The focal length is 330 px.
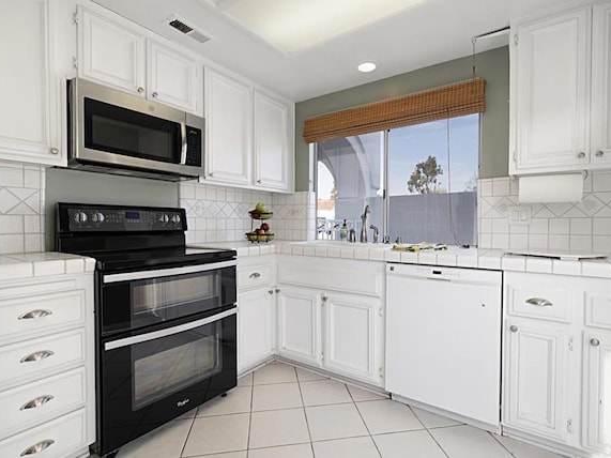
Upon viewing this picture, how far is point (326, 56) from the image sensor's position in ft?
7.78

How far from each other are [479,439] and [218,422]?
145 centimetres

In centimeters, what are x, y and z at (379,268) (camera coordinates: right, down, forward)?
(49, 26, 216)

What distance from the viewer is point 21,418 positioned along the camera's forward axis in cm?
140

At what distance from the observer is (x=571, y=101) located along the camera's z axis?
1775mm

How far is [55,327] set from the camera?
1.49 m

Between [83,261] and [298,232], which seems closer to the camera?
[83,261]

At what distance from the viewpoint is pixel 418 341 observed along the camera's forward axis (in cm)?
198

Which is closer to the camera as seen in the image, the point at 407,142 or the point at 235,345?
the point at 235,345

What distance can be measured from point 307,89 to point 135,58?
143 cm

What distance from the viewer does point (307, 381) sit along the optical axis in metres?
2.42

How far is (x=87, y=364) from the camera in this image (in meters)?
1.58

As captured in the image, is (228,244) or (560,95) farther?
(228,244)

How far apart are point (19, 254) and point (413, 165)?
8.76 ft

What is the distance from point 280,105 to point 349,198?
1096 millimetres

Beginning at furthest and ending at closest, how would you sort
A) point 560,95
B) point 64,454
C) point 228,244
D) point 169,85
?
point 228,244 → point 169,85 → point 560,95 → point 64,454

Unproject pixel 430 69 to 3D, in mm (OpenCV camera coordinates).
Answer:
(965, -1230, 2513)

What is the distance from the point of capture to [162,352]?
180 centimetres

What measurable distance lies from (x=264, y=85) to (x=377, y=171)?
4.08 ft

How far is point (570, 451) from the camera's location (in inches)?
62.4

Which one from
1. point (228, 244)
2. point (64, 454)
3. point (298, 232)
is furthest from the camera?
point (298, 232)

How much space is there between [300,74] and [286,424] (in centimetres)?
250

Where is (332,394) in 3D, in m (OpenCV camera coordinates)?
(0.18, 1.12, 2.24)
